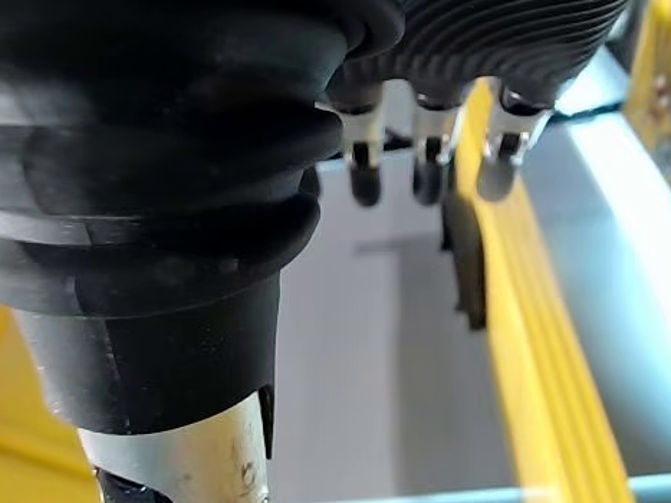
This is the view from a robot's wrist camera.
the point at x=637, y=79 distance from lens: 37 inches
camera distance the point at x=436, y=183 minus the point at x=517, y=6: 4 inches
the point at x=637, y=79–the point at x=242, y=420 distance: 47 inches
